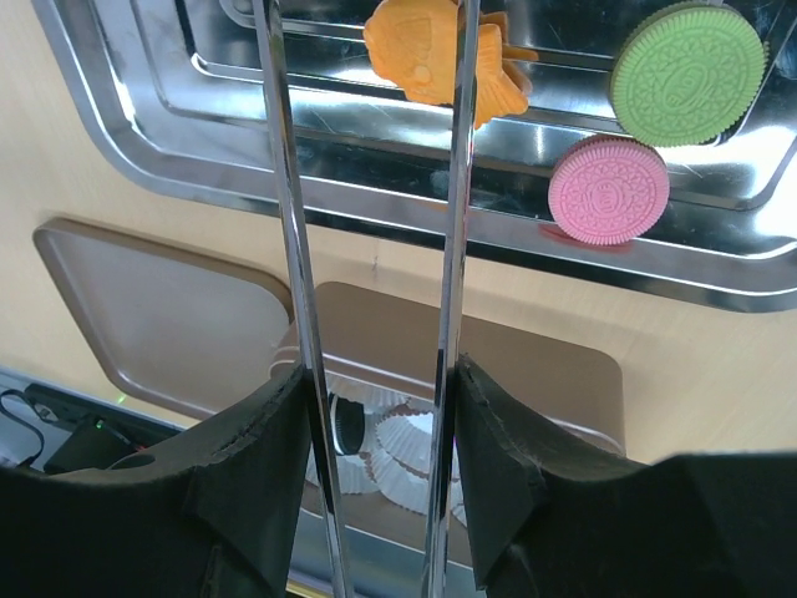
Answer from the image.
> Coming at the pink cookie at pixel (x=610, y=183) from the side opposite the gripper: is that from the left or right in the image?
Right
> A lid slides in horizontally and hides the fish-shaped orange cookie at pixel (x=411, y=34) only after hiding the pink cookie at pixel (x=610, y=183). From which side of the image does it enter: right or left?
Right
